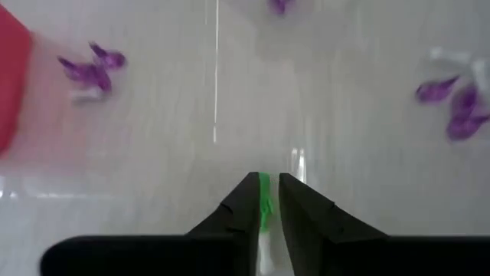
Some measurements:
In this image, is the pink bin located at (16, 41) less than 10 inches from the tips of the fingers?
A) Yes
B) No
A) Yes
